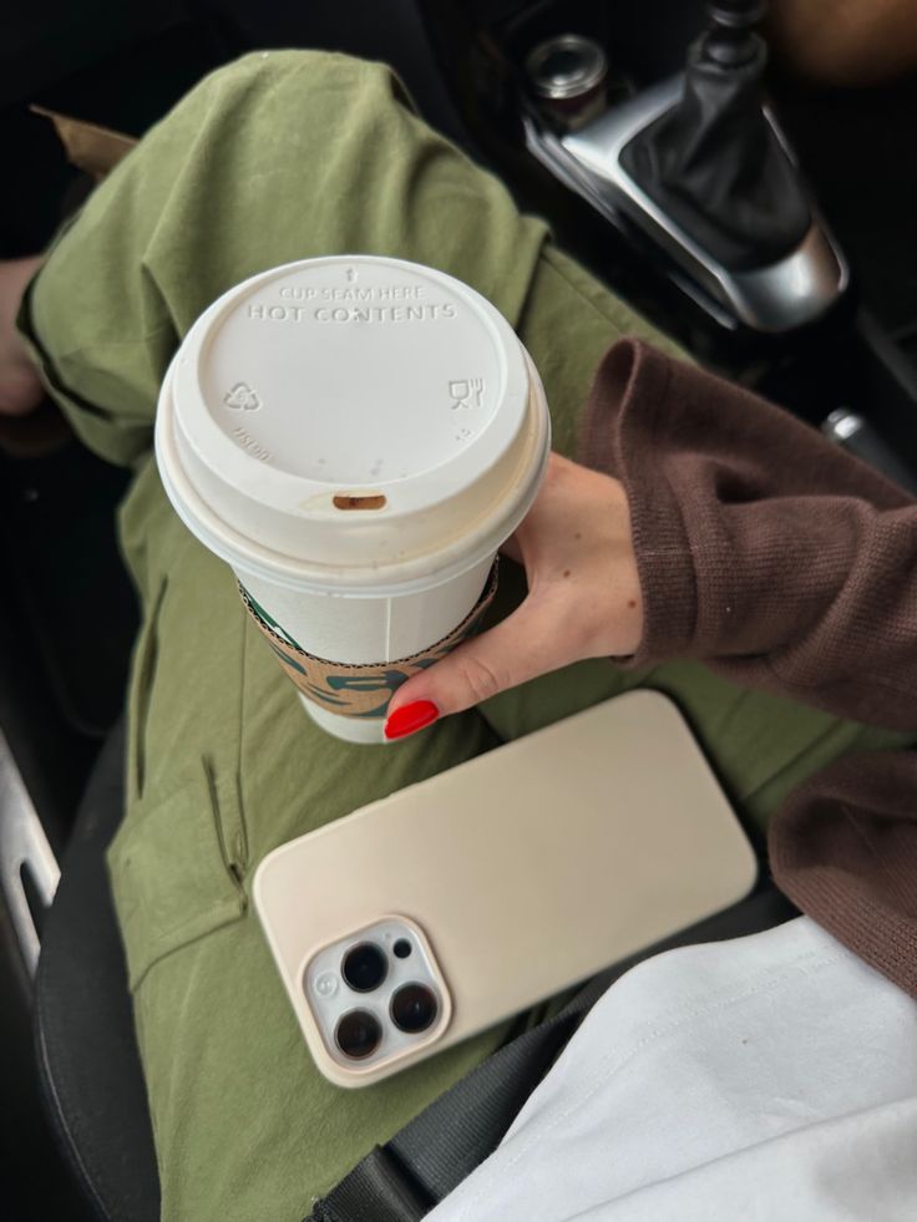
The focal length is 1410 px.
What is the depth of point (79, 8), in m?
0.690
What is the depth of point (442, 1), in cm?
67.9
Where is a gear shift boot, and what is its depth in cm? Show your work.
Location: (723, 165)
Edge pixels: (690, 50), (760, 264)
Apparent span = sqrt((760 - 690)^2 + (264 - 50)^2) = 225 px
Actual span ≈ 9.6 cm
Depth = focal length * actual span / apparent span = 1410 * 9.6 / 225 = 60.2 cm
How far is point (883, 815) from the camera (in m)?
0.456
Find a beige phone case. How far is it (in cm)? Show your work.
Location: (516, 867)
Edge pixels: (273, 953), (722, 796)
Apparent span = sqrt((722 - 273)^2 + (953 - 796)^2) = 476 px
Actual span ≈ 16.0 cm
Depth = focal length * actual span / apparent span = 1410 * 16.0 / 476 = 47.4 cm
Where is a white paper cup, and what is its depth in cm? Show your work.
Location: (354, 454)
Edge pixels: (328, 259), (380, 738)
Apparent span = sqrt((380 - 328)^2 + (738 - 259)^2) = 482 px
Actual span ≈ 11.7 cm
Depth = focal length * actual span / apparent span = 1410 * 11.7 / 482 = 34.2 cm
